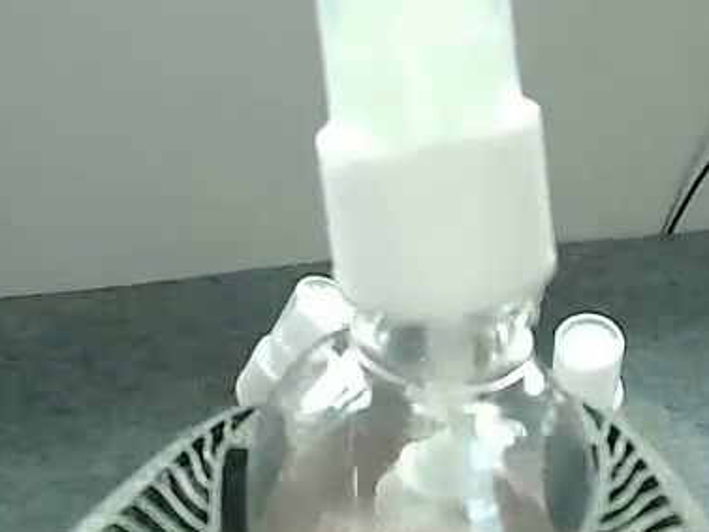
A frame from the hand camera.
From the point at column 40, row 241, how far is the point at column 429, row 32, in millimetres? Answer: 405 mm
which is deeper the point at column 617, row 217 or the point at column 617, row 438 Answer: The point at column 617, row 217
So how much further back is the point at column 173, row 262 than the point at column 429, row 32, then, in millimetres? Answer: 396 mm
Any idea how far the point at column 529, row 266 is from the point at column 298, row 450, in millimetres? Answer: 38 mm
Quick one: depth of the point at column 298, row 450, in millimetres? Answer: 101 mm
Work out how far the point at column 529, row 266 is from the camera's viewpoint. (Unit: millimetres) Answer: 80 mm
